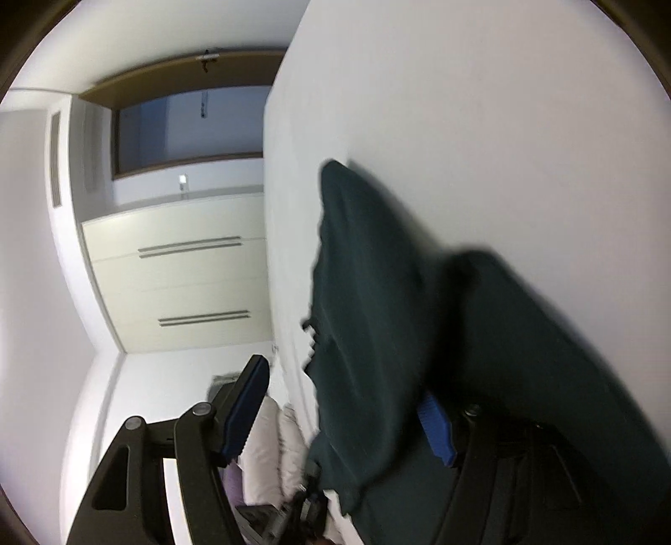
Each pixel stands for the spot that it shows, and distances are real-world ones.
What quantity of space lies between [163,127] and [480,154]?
149.12 inches

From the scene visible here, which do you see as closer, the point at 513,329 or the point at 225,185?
the point at 513,329

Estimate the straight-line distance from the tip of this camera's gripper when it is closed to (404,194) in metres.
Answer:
0.095

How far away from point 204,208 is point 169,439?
8.108 feet

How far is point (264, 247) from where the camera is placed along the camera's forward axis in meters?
2.462

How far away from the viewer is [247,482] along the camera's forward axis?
78.1cm

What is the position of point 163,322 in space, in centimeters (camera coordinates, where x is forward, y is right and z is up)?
(234.5, -189.6, -36.6)

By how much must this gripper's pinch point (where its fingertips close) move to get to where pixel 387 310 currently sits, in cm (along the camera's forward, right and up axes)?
(-2.0, 2.0, 2.7)

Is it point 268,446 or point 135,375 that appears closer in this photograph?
point 268,446

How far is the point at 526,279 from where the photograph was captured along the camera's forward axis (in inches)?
2.74

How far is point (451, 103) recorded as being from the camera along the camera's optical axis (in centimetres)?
8.4

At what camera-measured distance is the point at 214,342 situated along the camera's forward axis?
2669 mm

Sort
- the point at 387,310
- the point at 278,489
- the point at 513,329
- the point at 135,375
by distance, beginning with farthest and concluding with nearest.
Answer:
1. the point at 135,375
2. the point at 278,489
3. the point at 387,310
4. the point at 513,329

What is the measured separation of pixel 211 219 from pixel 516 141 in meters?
2.506

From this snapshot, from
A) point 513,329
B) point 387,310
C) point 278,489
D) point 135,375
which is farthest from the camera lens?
point 135,375

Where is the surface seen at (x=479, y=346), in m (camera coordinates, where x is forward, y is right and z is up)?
(0.079, 0.049, -0.020)

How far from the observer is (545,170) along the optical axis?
0.178 ft

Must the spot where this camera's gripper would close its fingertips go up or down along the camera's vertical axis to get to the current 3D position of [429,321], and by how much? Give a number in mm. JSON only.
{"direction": "up", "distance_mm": 24}

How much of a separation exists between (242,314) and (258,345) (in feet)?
1.419

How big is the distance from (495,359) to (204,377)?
2.785m

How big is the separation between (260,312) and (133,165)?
8.424 feet

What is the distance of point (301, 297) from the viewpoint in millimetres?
508

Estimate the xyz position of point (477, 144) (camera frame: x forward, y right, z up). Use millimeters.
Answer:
(79, 54, 56)

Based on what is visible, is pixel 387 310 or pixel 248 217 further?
pixel 248 217

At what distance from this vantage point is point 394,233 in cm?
12.0

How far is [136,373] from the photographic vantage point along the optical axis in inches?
82.35

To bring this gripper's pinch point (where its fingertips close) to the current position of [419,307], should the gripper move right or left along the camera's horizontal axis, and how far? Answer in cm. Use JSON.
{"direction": "right", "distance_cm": 3.0}
